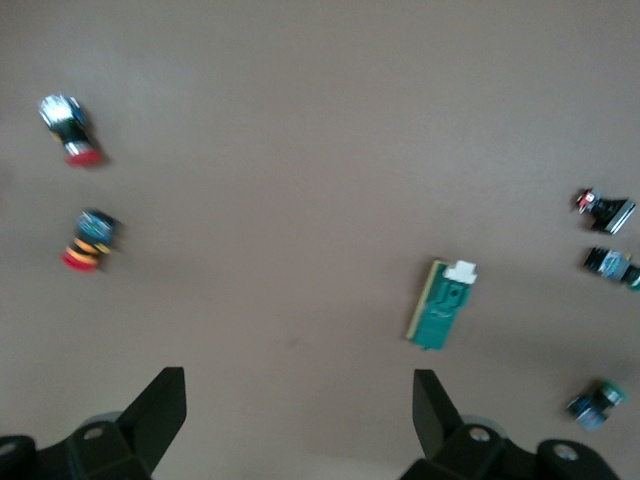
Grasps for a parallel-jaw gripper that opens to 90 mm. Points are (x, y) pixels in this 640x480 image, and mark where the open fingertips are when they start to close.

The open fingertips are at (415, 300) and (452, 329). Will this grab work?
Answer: Yes

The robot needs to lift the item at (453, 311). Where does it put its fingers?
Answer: [[412, 292], [466, 308]]

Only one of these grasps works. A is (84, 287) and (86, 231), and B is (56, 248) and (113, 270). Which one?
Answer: B

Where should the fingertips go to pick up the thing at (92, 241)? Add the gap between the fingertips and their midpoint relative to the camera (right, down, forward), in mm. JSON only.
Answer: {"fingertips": [[74, 232], [117, 251]], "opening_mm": 59, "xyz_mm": [-298, -3, 506]}

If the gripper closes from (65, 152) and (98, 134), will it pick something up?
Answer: Yes

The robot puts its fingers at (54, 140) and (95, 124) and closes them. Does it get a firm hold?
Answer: Yes

